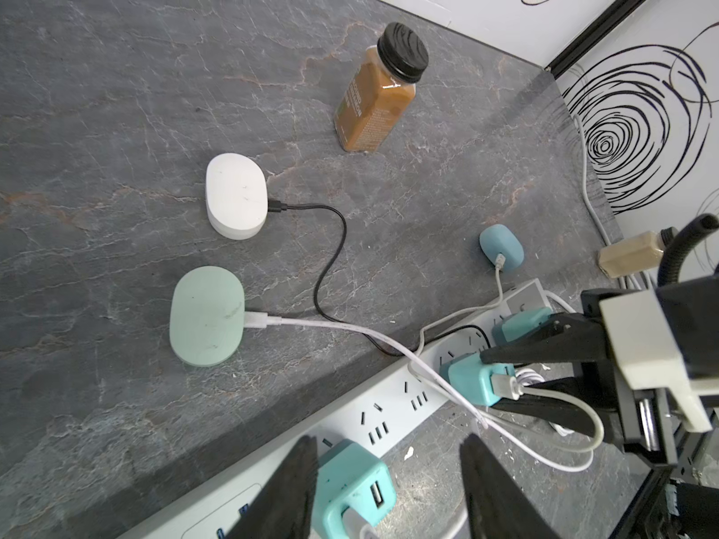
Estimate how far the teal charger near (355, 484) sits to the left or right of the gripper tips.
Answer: Left: 1.8 cm
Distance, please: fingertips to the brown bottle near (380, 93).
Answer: ~25.0 cm
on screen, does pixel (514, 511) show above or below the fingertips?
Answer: Below
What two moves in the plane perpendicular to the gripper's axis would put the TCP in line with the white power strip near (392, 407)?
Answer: Right: 0.4 cm, down: 10.8 cm
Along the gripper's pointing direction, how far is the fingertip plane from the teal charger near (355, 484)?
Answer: ~3.7 cm
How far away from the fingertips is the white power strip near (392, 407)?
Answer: ~15.1 cm
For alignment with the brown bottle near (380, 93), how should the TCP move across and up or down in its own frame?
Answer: Left: 0.6 cm, up: 9.9 cm
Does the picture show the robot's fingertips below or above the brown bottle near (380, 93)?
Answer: Below
